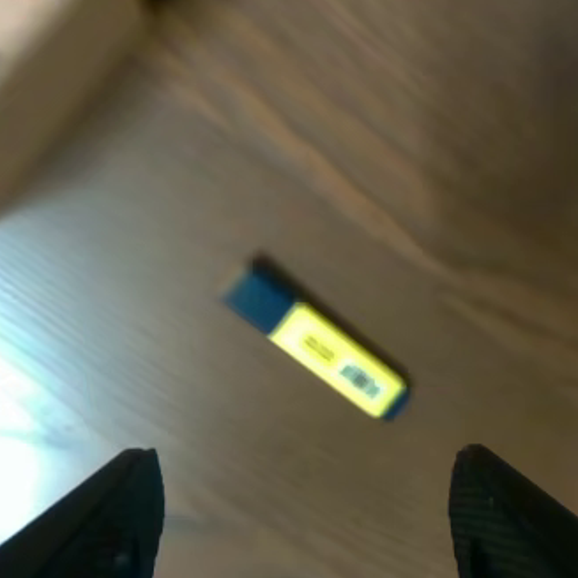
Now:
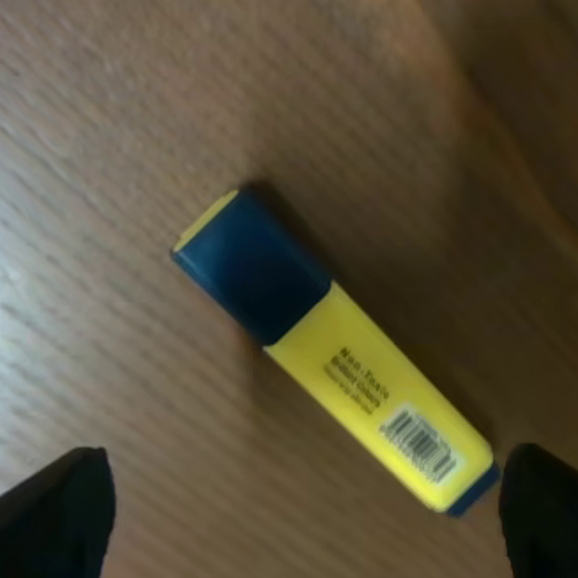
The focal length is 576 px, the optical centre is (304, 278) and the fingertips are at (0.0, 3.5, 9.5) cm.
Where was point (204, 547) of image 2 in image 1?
[268, 471]
